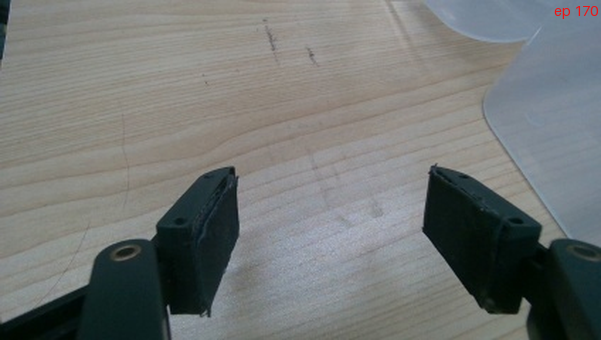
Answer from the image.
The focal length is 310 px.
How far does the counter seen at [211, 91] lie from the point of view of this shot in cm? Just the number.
16.3
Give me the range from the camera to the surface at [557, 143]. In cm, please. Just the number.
13.7
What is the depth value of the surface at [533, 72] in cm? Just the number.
13.6
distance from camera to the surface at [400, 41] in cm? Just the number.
18.6
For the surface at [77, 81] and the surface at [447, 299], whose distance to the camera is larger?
surface at [77, 81]
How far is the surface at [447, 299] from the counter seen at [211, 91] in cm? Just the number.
14.6
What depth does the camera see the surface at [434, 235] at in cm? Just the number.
9.5
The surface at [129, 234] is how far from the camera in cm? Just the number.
12.7
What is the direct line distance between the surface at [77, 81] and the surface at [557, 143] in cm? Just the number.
23.7
